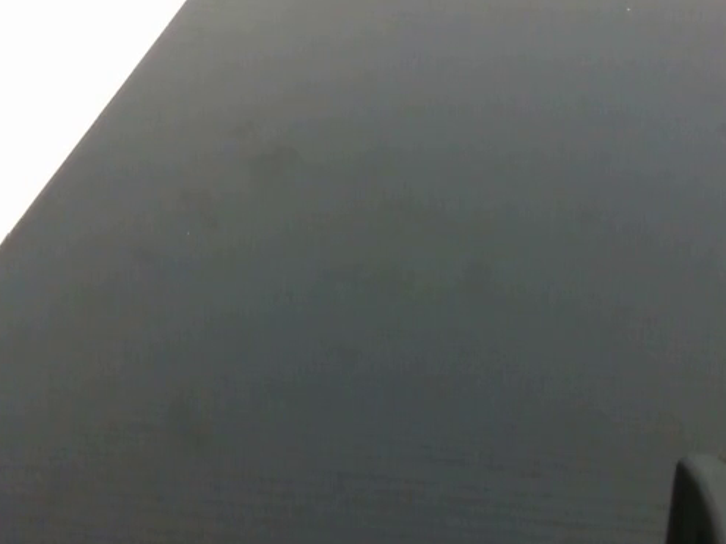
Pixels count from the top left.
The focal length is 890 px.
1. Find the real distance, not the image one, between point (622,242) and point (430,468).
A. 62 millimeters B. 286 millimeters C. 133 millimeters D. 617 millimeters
C. 133 millimeters
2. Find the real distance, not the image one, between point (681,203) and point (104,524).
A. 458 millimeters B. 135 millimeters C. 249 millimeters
C. 249 millimeters
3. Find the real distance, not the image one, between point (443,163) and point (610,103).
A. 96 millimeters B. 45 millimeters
A. 96 millimeters
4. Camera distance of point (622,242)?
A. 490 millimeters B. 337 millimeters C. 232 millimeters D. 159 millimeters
B. 337 millimeters
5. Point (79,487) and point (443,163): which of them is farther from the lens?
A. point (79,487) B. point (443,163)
B. point (443,163)
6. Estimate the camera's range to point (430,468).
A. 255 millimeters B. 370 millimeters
A. 255 millimeters
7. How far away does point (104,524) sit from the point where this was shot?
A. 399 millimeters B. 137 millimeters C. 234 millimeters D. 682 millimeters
C. 234 millimeters
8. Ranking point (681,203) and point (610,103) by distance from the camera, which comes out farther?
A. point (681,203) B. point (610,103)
B. point (610,103)
